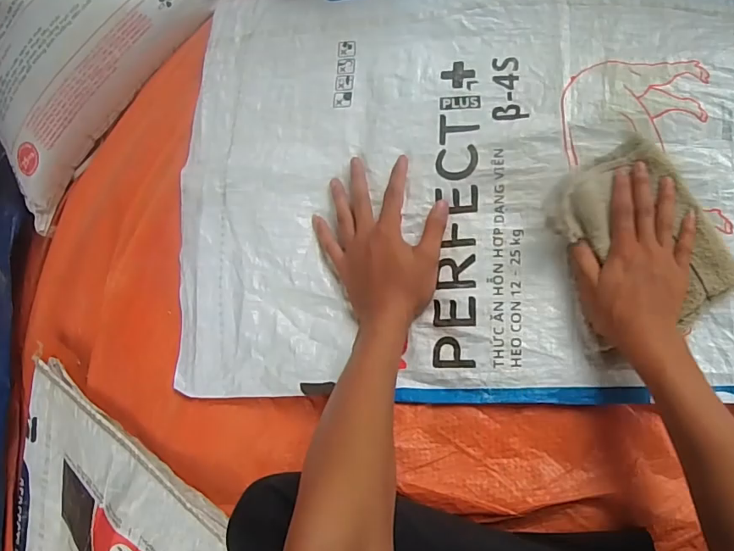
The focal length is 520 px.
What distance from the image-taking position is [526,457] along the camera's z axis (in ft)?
1.430

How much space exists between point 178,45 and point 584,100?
1.893 ft

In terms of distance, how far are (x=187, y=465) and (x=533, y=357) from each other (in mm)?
397

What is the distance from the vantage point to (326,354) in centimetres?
51.4

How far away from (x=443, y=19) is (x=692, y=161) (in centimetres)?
31.4

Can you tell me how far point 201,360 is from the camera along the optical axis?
554 millimetres

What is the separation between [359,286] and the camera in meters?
0.497

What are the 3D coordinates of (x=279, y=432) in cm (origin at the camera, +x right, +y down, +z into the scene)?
(-9.6, 15.5, 51.7)

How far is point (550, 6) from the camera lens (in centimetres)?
49.5

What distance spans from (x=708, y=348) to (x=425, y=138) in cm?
35.0

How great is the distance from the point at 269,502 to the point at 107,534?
1.128ft

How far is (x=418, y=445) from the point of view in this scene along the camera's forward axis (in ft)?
1.503

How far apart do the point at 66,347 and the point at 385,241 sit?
511 mm

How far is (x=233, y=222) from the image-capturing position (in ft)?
1.868

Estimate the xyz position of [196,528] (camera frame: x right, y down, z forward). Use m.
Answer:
(-0.207, 0.260, 0.506)

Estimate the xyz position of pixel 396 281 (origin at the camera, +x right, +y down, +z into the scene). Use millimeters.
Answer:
(27, 5, 474)

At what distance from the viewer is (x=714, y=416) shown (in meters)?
0.298

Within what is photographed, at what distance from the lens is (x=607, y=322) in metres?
0.404
